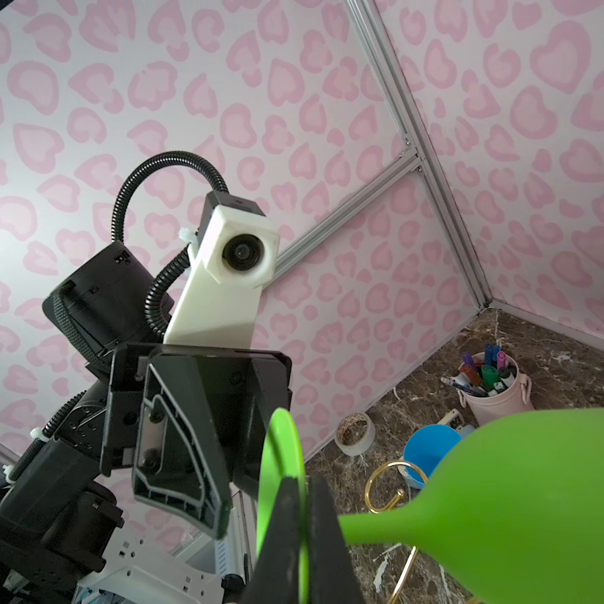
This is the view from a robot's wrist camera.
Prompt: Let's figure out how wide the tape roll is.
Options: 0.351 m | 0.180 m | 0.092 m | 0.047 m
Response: 0.092 m

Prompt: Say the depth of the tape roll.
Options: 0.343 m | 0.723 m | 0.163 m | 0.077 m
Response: 0.723 m

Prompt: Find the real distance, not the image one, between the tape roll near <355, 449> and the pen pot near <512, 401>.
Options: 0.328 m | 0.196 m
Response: 0.328 m

